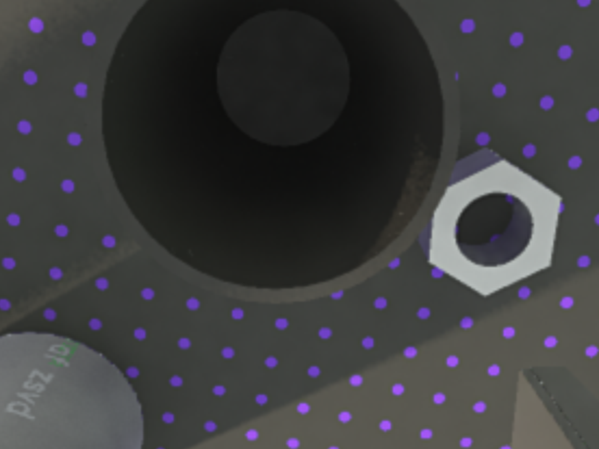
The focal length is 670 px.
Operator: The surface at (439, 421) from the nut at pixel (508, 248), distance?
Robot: 77 millimetres
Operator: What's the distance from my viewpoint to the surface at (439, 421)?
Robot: 253 millimetres
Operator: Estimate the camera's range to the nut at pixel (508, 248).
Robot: 219 millimetres
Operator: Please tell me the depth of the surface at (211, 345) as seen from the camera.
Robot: 243 millimetres
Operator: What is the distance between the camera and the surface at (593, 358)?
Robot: 245 millimetres
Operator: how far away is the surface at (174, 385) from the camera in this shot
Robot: 247 millimetres
